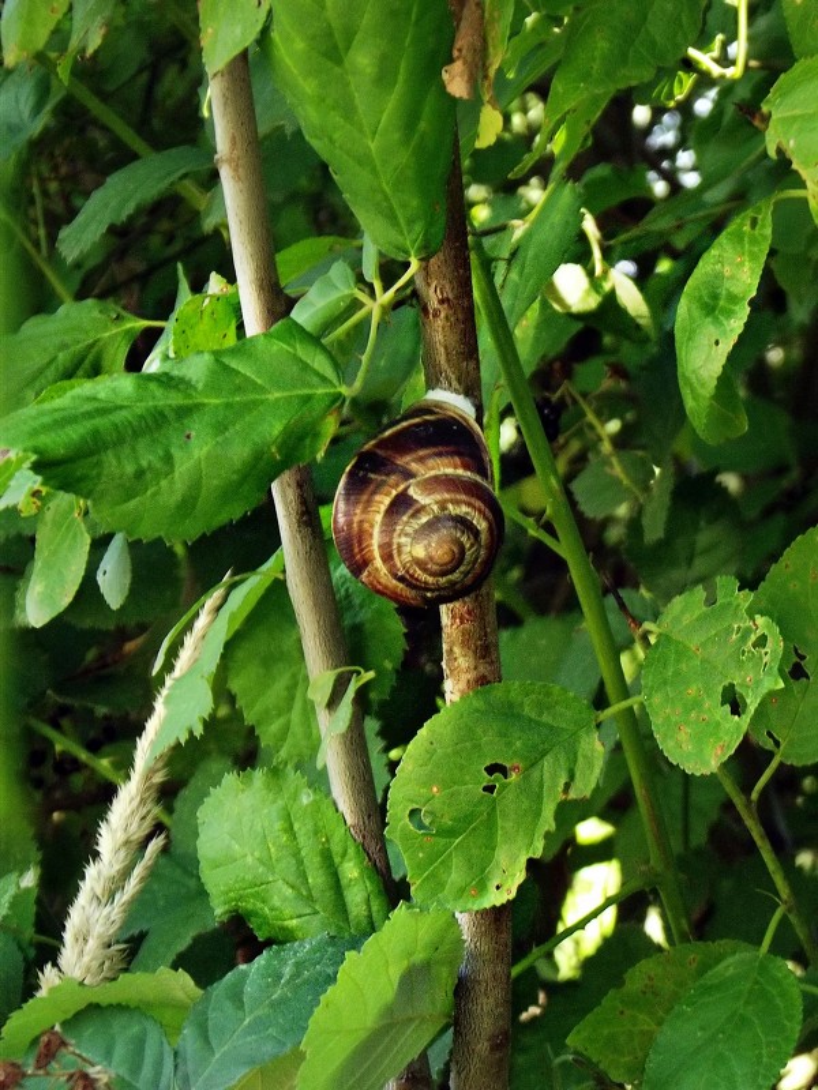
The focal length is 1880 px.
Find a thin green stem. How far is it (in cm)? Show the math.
Pixel: (586, 594)
Endpoints: (477, 245), (685, 938)
Size in pixels = √((685 − 477)² + (938 − 245)²) = 724 px
Real size ≈ 14.8 cm
Depth = focal length × real size / size in pixels = 1880 × 14.8 / 724 = 38.4 cm
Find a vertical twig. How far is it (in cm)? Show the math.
Pixel: (292, 483)
Endpoints: (224, 67), (387, 884)
Size in pixels = √((387 − 224)² + (884 − 67)²) = 833 px
Real size ≈ 16.3 cm
Depth = focal length × real size / size in pixels = 1880 × 16.3 / 833 = 36.8 cm
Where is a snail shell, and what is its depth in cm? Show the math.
Pixel: (420, 507)
Endpoints: (406, 602), (436, 401)
Size in pixels = √((436 − 406)² + (602 − 401)²) = 203 px
Real size ≈ 3.8 cm
Depth = focal length × real size / size in pixels = 1880 × 3.8 / 203 = 35.2 cm
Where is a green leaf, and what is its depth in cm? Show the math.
Pixel: (720, 322)
Endpoints: (701, 436), (742, 213)
Size in pixels = √((742 − 701)² + (436 − 213)²) = 227 px
Real size ≈ 4.3 cm
Depth = focal length × real size / size in pixels = 1880 × 4.3 / 227 = 35.6 cm
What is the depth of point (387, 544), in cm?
34.9
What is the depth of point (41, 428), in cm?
31.0
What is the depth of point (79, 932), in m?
0.383
